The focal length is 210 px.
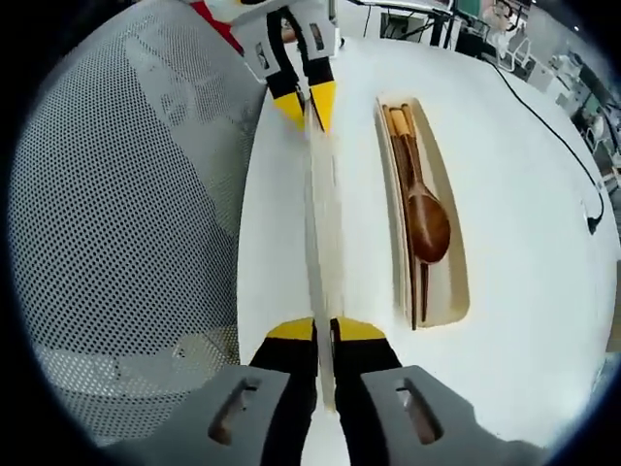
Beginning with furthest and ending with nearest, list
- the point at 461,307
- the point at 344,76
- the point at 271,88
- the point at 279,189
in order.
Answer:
1. the point at 344,76
2. the point at 279,189
3. the point at 271,88
4. the point at 461,307

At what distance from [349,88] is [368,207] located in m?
0.196

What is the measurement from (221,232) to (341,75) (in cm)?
29.4

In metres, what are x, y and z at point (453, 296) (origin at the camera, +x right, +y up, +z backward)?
(0.102, -0.052, -0.127)

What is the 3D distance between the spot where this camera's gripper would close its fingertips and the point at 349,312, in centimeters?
2.2

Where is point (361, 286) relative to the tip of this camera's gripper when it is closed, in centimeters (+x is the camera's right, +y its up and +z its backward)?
(2.0, 1.1, -2.3)

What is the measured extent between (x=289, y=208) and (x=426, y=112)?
8.72 inches

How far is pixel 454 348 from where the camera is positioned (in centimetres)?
12.1

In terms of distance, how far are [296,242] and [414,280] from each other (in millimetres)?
97

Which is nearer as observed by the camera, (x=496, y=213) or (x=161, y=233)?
(x=161, y=233)

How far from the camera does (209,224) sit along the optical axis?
0.174m

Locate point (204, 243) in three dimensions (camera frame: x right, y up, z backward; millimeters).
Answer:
(-105, -13, -166)

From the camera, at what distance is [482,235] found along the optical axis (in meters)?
0.152

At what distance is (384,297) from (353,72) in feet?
1.096

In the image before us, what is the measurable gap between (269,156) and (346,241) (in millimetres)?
125

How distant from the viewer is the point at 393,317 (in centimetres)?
13.9

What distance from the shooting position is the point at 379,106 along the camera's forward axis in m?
0.217

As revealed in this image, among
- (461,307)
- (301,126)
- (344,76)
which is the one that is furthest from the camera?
(344,76)

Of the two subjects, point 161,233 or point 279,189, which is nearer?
point 161,233

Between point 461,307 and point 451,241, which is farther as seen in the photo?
point 451,241

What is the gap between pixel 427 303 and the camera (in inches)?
5.30

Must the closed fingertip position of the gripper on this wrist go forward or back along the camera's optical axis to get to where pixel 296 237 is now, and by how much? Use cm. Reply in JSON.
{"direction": "forward", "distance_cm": 4.4}

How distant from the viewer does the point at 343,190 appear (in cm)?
18.2

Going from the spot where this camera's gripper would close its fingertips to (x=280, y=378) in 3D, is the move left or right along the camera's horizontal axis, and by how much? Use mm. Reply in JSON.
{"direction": "left", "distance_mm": 24}

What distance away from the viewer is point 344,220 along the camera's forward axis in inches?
6.75

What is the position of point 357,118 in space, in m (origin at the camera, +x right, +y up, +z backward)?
(0.045, 0.130, -0.217)

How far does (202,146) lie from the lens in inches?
6.81
